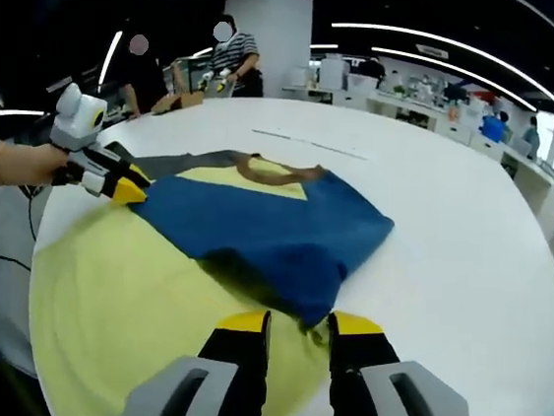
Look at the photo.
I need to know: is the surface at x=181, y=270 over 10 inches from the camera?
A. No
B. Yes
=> A.
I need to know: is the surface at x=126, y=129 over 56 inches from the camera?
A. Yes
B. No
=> B.
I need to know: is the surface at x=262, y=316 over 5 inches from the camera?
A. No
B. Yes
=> A.
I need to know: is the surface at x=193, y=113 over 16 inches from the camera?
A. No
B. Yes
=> B.
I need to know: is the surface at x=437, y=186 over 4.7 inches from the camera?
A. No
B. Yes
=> B.
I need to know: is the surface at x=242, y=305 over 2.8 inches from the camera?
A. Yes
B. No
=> A.
